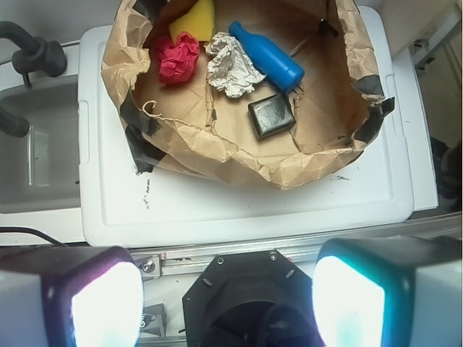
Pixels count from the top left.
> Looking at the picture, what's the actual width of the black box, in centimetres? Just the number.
4.9
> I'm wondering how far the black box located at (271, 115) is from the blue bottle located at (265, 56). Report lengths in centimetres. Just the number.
7.1
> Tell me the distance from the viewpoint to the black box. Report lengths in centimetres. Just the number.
27.9
